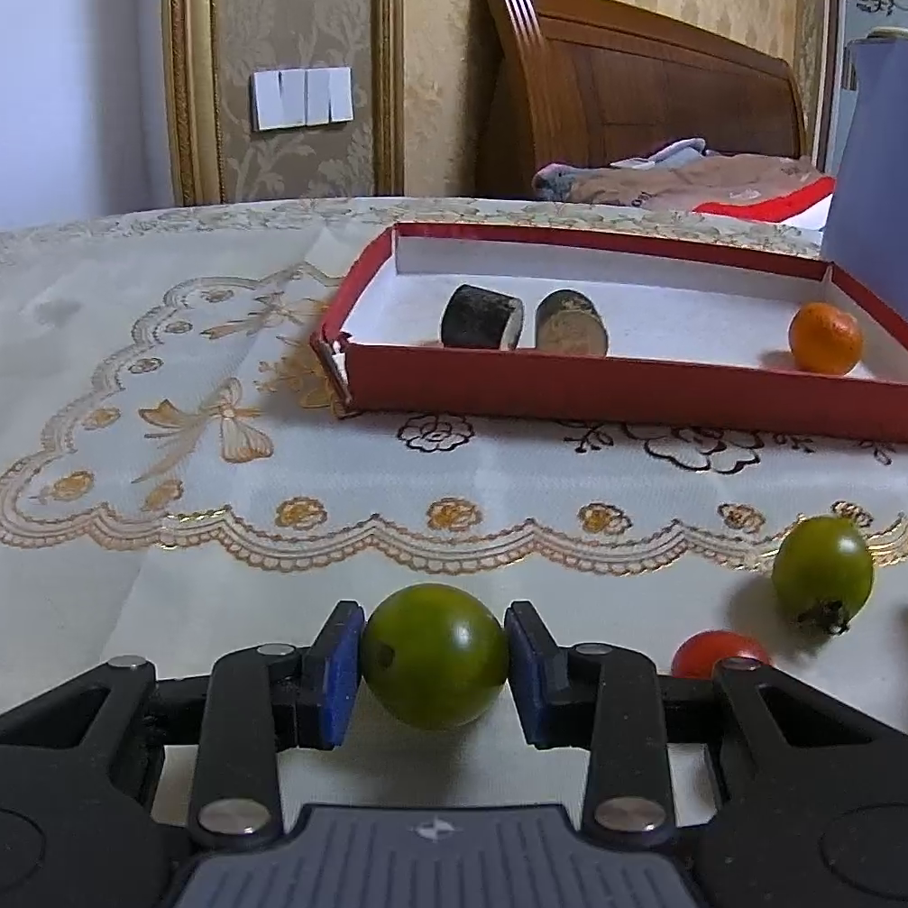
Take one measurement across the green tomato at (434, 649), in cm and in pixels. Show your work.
Actual size ≈ 3.3 cm
Opposite edges: (434, 583), (434, 731)
Size in the image = 731 - 583 = 148 px
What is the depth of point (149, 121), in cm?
83.0
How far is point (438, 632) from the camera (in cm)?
13.7
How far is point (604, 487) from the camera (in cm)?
25.2
